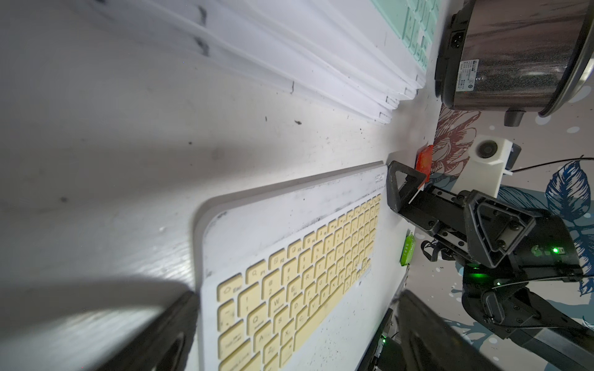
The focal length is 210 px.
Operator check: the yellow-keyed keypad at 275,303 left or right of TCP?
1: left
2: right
1
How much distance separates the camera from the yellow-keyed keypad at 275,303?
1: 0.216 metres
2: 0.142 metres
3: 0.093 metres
2
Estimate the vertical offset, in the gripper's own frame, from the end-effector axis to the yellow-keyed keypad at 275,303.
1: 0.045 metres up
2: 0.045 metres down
2
